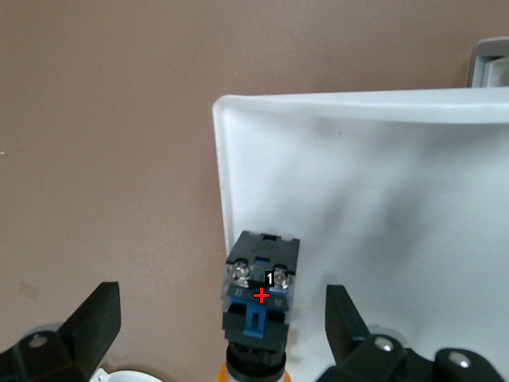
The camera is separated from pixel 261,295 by 167 millimetres.
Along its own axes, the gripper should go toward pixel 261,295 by 16 millimetres right and 2 millimetres down.
